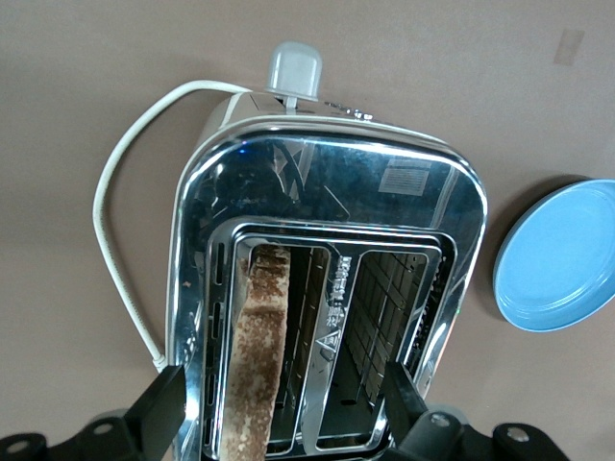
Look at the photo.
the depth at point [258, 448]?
146 millimeters
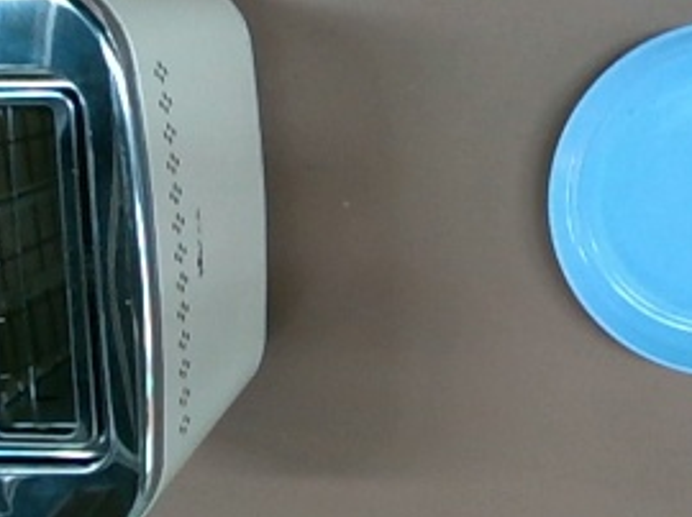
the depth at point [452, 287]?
580 millimeters
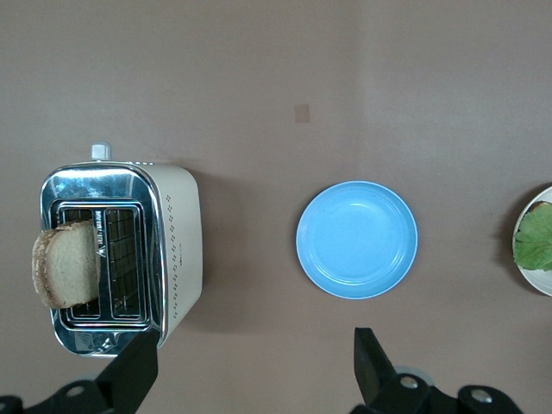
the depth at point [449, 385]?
592 millimeters
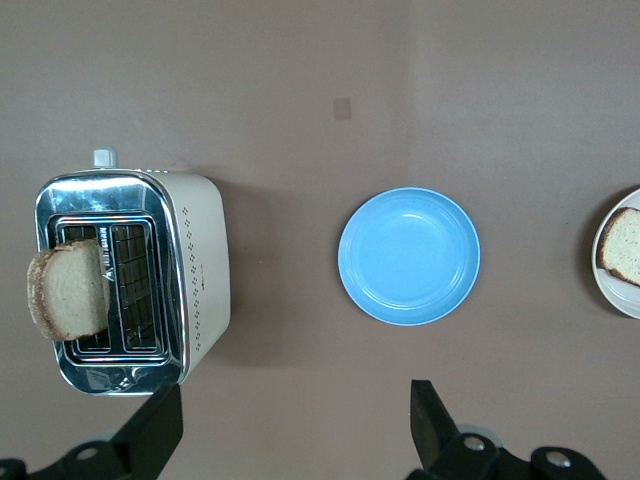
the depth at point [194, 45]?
535 millimeters
